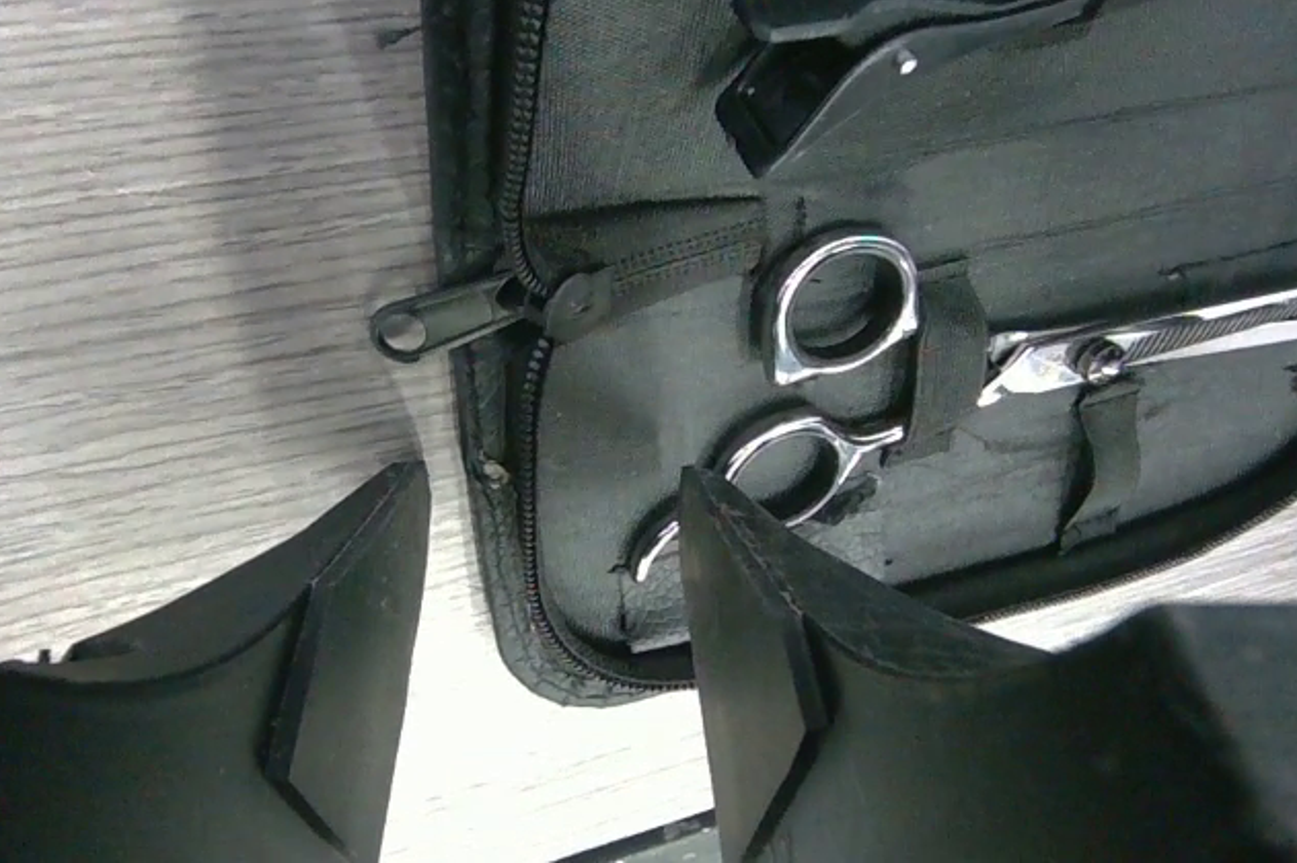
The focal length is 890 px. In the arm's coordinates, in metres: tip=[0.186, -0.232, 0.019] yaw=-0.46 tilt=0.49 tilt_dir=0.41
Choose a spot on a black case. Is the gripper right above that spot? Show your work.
Black case: pixel (1156, 159)
Going straight down, the gripper lands at: (546, 480)
Offset right in the picture ~ 0.114 m
Offset up in the picture ~ 0.045 m
Picture right, in the arm's axes = (cos(yaw), sin(yaw)) = (cos(-0.46), sin(-0.46)) = (0.896, -0.444)
Picture up, in the arm's axes = (-sin(yaw), cos(yaw)) = (0.444, 0.896)
Move = offset right * picture right + offset up * picture up = 0.114 * (0.896, -0.444) + 0.045 * (0.444, 0.896) = (0.122, -0.010) m
New position = tip + move = (0.186, -0.232) + (0.122, -0.010) = (0.308, -0.242) m
Distance to move = sqrt(0.122**2 + (-0.010)**2) = 0.122 m
Lined up (within 0.02 m)? 0.122 >= 0.02, so no
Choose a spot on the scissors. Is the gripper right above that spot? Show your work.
Scissors: pixel (1063, 358)
Going straight down, the gripper lands at: (546, 480)
Offset right in the picture ~ 0.103 m
Offset up in the picture ~ 0.009 m
Picture right, in the arm's axes = (cos(yaw), sin(yaw)) = (cos(-0.46), sin(-0.46)) = (0.896, -0.444)
Picture up, in the arm's axes = (-sin(yaw), cos(yaw)) = (0.444, 0.896)
Move = offset right * picture right + offset up * picture up = 0.103 * (0.896, -0.444) + 0.009 * (0.444, 0.896) = (0.096, -0.038) m
New position = tip + move = (0.186, -0.232) + (0.096, -0.038) = (0.282, -0.270) m
Distance to move = sqrt(0.096**2 + (-0.038)**2) = 0.103 m
Lined up (within 0.02 m)? 0.103 >= 0.02, so no
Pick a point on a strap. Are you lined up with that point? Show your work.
Strap: pixel (1106, 405)
Going straight down, the gripper lands at: (546, 480)
Offset right in the picture ~ 0.122 m
Offset up in the picture ~ -0.008 m, ignoring height (the point only appears above the landing spot because of the viewpoint)
Picture right, in the arm's axes = (cos(yaw), sin(yaw)) = (cos(-0.46), sin(-0.46)) = (0.896, -0.444)
Picture up, in the arm's axes = (-sin(yaw), cos(yaw)) = (0.444, 0.896)
Move = offset right * picture right + offset up * picture up = 0.122 * (0.896, -0.444) + (-0.008) * (0.444, 0.896) = (0.106, -0.061) m
New position = tip + move = (0.186, -0.232) + (0.106, -0.061) = (0.292, -0.293) m
Distance to move = sqrt(0.106**2 + (-0.061)**2) = 0.122 m
Lined up (within 0.02 m)? 0.122 >= 0.02, so no
